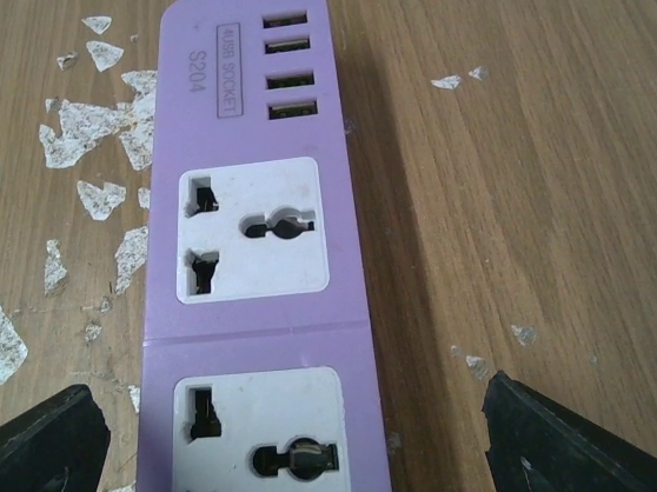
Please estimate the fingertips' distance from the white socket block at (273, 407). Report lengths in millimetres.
7 millimetres
